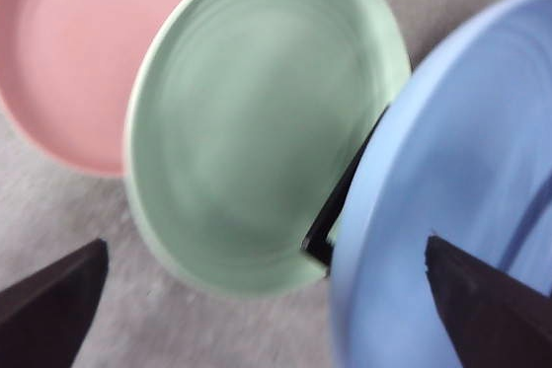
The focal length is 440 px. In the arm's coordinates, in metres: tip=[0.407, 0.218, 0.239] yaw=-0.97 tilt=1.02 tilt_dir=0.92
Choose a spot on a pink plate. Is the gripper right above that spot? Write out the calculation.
Pink plate: at (83, 1)
Where the gripper would land: (411, 355)
Error right in the image ≈ -0.177 m
Error up in the image ≈ 0.235 m
Image right, in the arm's axes = (cos(yaw), sin(yaw)) = (cos(-0.97), sin(-0.97)) = (0.565, -0.825)
Image up, in the arm's axes = (-sin(yaw), cos(yaw)) = (0.825, 0.565)
Move = error right · image right + error up · image up = -0.177 · (0.565, -0.825) + 0.235 · (0.825, 0.565) = (0.094, 0.279) m
Target = tip + move = (0.407, 0.218) + (0.094, 0.279) = (0.501, 0.497) m
Length of the move = √(0.094² + 0.279²) = 0.294 m
Lined up (within 0.02 m)? 0.294 ≥ 0.02, so no
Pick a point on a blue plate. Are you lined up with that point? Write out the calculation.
Blue plate: at (467, 162)
Where the gripper would land: (411, 355)
Error right in the image ≈ 0.057 m
Error up in the image ≈ 0.059 m
Image right, in the arm's axes = (cos(yaw), sin(yaw)) = (cos(-0.97), sin(-0.97)) = (0.565, -0.825)
Image up, in the arm's axes = (-sin(yaw), cos(yaw)) = (0.825, 0.565)
Move = error right · image right + error up · image up = 0.057 · (0.565, -0.825) + 0.059 · (0.825, 0.565) = (0.081, -0.014) m
Target = tip + move = (0.407, 0.218) + (0.081, -0.014) = (0.488, 0.204) m
Length of the move = √(0.081² + (-0.014)²) = 0.082 m
Lined up (within 0.02 m)? 0.082 ≥ 0.02, so no
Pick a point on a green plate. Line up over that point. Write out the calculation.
Green plate: at (268, 77)
Where the gripper would land: (411, 355)
Error right in the image ≈ -0.036 m
Error up in the image ≈ 0.135 m
Image right, in the arm's axes = (cos(yaw), sin(yaw)) = (cos(-0.97), sin(-0.97)) = (0.565, -0.825)
Image up, in the arm's axes = (-sin(yaw), cos(yaw)) = (0.825, 0.565)
Move = error right · image right + error up · image up = -0.036 · (0.565, -0.825) + 0.135 · (0.825, 0.565) = (0.091, 0.106) m
Target = tip + move = (0.407, 0.218) + (0.091, 0.106) = (0.498, 0.324) m
Length of the move = √(0.091² + 0.106²) = 0.140 m
Lined up to begin with (within 0.02 m)? 0.140 ≥ 0.02, so no
